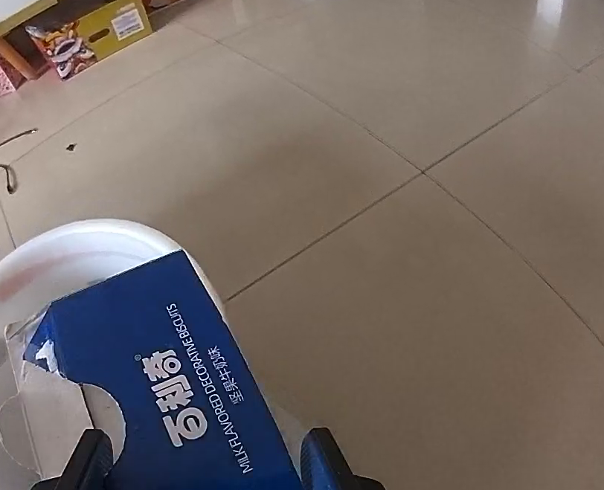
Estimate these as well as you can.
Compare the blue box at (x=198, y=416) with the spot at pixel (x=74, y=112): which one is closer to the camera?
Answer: The blue box at (x=198, y=416)
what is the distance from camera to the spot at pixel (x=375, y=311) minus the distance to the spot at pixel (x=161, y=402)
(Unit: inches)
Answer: 17.5in
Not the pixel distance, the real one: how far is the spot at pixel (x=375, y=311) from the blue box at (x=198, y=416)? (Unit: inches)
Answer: 18.1in
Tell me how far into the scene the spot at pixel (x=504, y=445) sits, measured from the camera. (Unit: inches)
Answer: 17.4in
